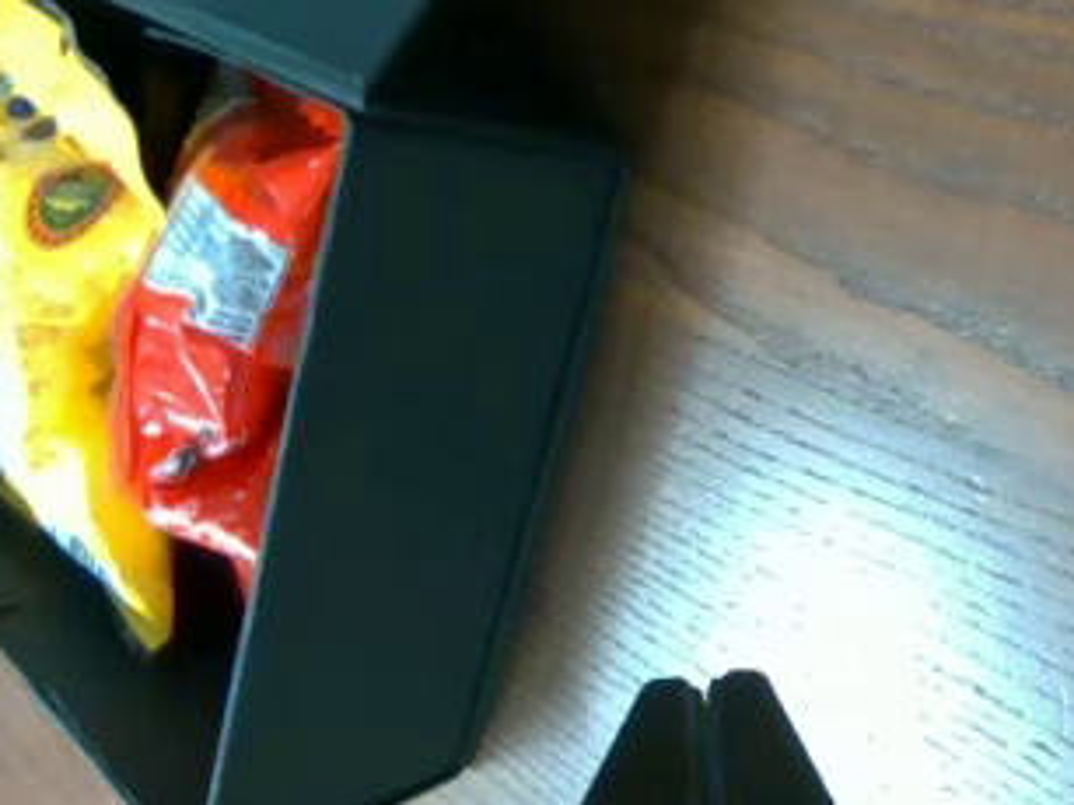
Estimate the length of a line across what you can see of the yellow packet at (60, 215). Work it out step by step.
True span ≈ 14.8 cm
Opposite edges: (56, 11), (67, 550)
Span in pixels = √((67 − 56)² + (550 − 11)²) = 539 px
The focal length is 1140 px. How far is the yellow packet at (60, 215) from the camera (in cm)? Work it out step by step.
Distance = focal length × true span ÷ span in pixels = 1140 × 14.8 ÷ 539 = 31.3 cm
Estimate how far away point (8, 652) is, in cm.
30.6
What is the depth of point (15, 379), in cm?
29.3
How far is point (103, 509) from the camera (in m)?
0.304
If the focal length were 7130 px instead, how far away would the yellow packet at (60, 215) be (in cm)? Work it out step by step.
Distance = focal length × true span ÷ span in pixels = 7130 × 14.8 ÷ 539 = 195.8 cm
